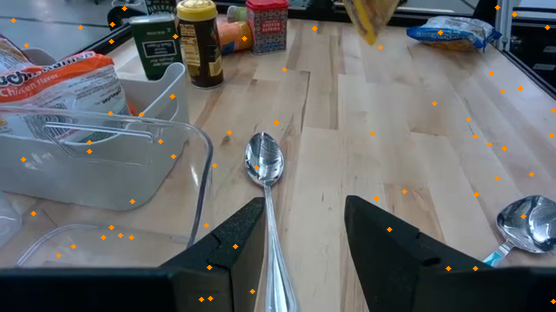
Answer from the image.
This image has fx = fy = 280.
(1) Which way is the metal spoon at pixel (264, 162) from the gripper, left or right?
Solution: Looks like left.
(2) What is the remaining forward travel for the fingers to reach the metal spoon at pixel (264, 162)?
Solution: Still 0.158 meters.
